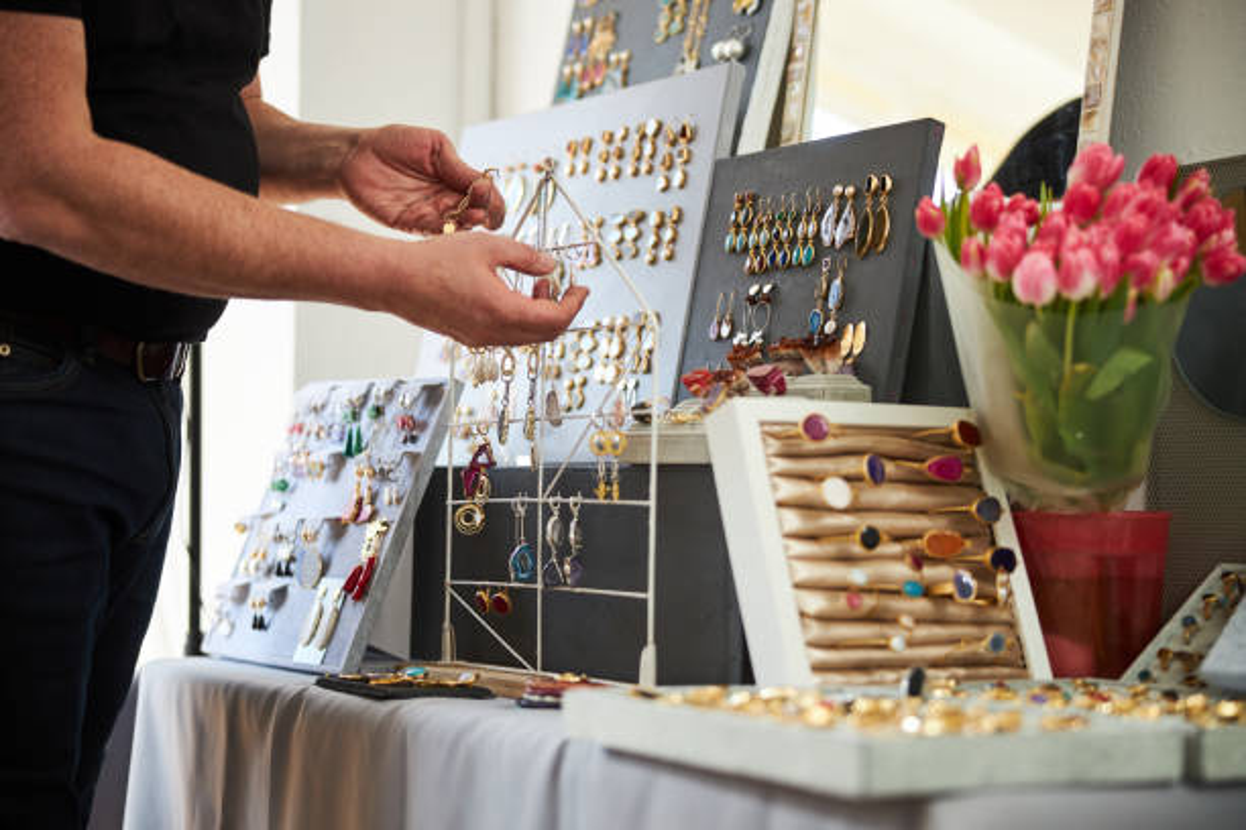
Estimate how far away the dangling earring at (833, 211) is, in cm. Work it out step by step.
Endpoints: (842, 185), (822, 246)
Physical size ~ 7.3 cm
Size in the image = sqrt((842 - 822)**2 + (246 - 185)**2) = 64 px
Focal length ~ 1370 px
Depth = focal length * physical size / size in the image = 1370 * 7.3 / 64 = 156.3 cm
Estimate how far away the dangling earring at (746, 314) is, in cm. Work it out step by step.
Endpoints: (750, 286), (742, 346)
Physical size ~ 7.2 cm
Size in the image = sqrt((750 - 742)**2 + (346 - 286)**2) = 61 px
Depth = focal length * physical size / size in the image = 1370 * 7.2 / 61 = 161.7 cm
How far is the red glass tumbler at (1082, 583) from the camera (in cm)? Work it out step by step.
Endpoints: (1091, 512), (1091, 678)
Physical size ~ 14.7 cm
Size in the image = 678 - 512 = 166 px
Depth = focal length * physical size / size in the image = 1370 * 14.7 / 166 = 121.3 cm
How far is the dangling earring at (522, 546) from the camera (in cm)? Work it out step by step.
Endpoints: (521, 496), (521, 583)
Physical size ~ 9.7 cm
Size in the image = 583 - 496 = 87 px
Depth = focal length * physical size / size in the image = 1370 * 9.7 / 87 = 152.7 cm
